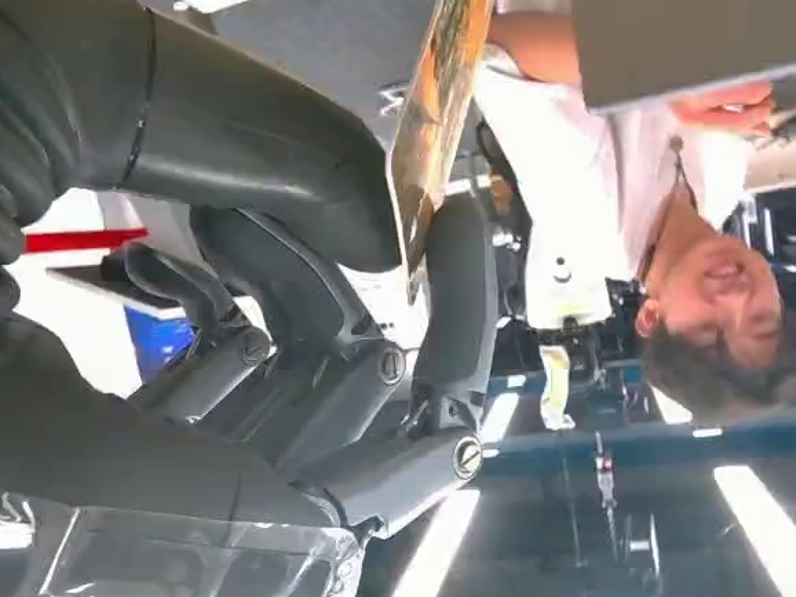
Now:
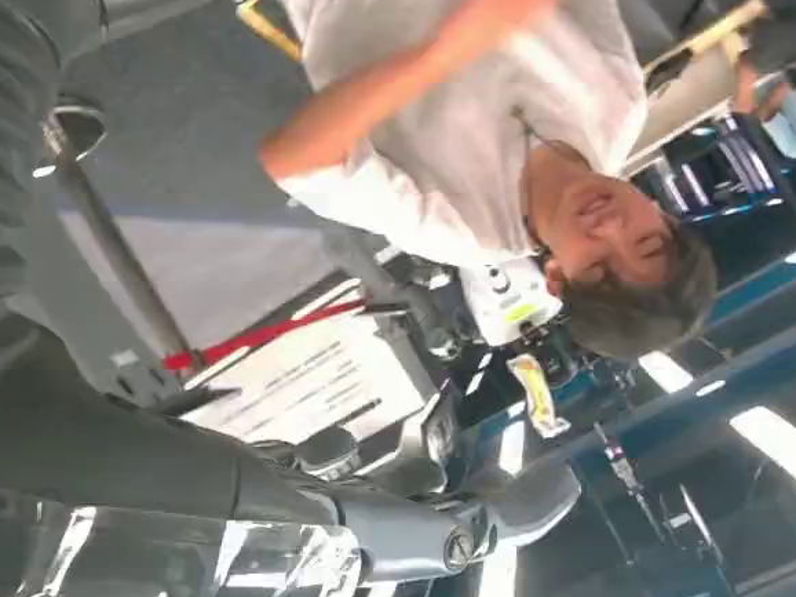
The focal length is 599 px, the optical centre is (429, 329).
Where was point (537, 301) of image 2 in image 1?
[589, 304]
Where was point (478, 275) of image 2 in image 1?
[544, 255]
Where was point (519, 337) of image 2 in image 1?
[560, 328]
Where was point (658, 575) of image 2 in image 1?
[601, 585]
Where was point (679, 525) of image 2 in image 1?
[637, 550]
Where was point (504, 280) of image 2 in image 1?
[567, 272]
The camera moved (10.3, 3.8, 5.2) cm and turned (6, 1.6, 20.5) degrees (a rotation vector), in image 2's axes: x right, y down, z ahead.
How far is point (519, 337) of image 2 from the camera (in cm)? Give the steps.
Match in image 1: (560, 328)
Lens distortion: small
With the camera's turn undone = (560, 328) rotated by (-6, -1.6, -20.5) degrees = (546, 347)
Shift in x = 546 − 519 = 27 px
Pixels from centre = 546 − 429 = 117 px
Depth = (focal length × move right − pixels from centre × move ahead) ÷ shift = (599 × 10.3 − 117 × 5.2) ÷ 27 = (6169.7 − 608.4) ÷ 27 = 5561.3 ÷ 27 = 206.0 cm
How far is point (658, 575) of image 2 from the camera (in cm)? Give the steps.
Match in image 1: (601, 585)
Lens distortion: small
With the camera's turn undone = (601, 585) rotated by (-6, -1.6, -20.5) degrees = (683, 580)
Shift in x = 683 − 658 = 25 px
Pixels from centre = 683 − 429 = 254 px
Depth = (focal length × move right − pixels from centre × move ahead) ÷ shift = (599 × 10.3 − 254 × 5.2) ÷ 25 = (6169.7 − 1320.8) ÷ 25 = 4848.9 ÷ 25 = 194.0 cm
